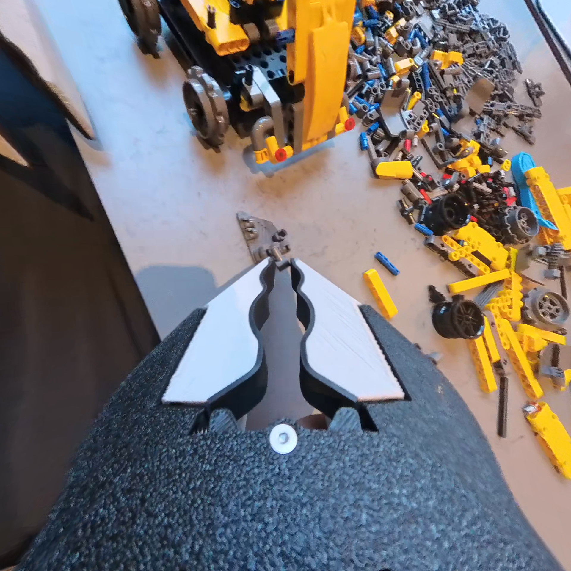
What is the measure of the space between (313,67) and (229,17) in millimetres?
71

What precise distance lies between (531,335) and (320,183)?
223 millimetres

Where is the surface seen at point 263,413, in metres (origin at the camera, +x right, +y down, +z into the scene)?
(-0.014, 0.081, 0.150)

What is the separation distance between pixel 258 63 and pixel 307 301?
0.167 metres

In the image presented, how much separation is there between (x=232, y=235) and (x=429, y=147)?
210 millimetres

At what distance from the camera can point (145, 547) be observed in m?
0.038

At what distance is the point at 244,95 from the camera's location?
0.489ft

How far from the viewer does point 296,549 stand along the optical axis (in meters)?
0.038

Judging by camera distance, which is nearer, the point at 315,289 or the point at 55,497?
the point at 315,289

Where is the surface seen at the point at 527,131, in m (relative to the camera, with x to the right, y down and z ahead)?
(0.274, -0.175, 0.271)

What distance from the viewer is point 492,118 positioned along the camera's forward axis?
0.255 metres

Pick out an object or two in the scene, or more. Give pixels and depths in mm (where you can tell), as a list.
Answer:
- grey assembly [258, 233]: 167 mm
- bench [191, 198]: 162 mm
- small grey pin [279, 258]

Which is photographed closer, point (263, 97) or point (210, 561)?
point (210, 561)

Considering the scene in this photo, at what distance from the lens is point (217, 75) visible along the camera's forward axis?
6.28 inches

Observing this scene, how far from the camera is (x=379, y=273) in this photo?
0.193 metres

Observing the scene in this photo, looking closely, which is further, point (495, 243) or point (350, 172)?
point (495, 243)

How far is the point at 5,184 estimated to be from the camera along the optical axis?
0.626ft

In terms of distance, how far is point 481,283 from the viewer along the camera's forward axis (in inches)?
8.24
